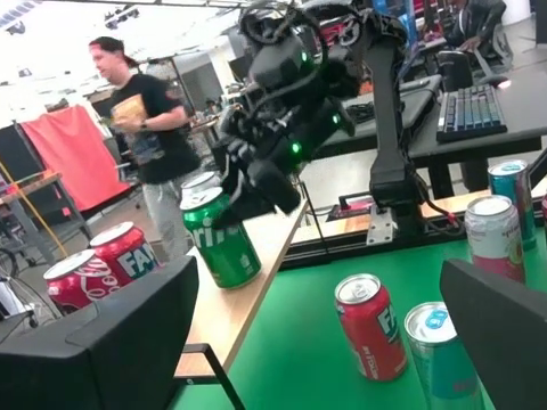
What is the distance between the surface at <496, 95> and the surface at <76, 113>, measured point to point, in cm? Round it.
542 cm.

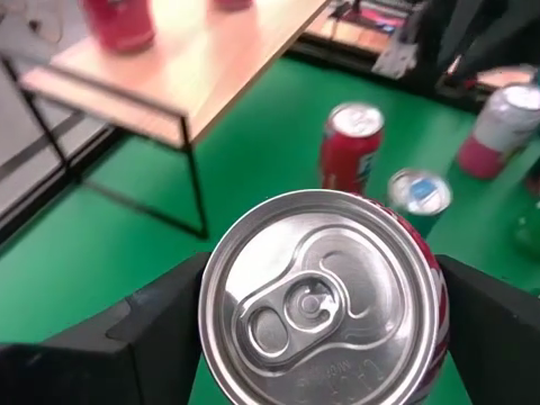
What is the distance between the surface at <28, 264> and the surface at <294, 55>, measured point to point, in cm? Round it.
53 cm.

